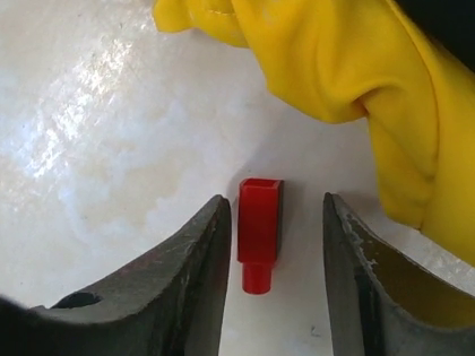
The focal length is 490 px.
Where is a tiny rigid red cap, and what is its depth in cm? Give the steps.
Position in the image: (260, 190)
Edges: (257, 294), (260, 179)
Span in the image = √((260 - 257)² + (294 - 179)²) = 115 px
True span ≈ 3.5 cm
Distance from the camera = focal length · true span / span in the image = 490 · 3.5 / 115 = 14.9 cm
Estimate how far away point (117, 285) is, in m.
0.080
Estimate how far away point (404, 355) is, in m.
0.047
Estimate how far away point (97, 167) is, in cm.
15.8
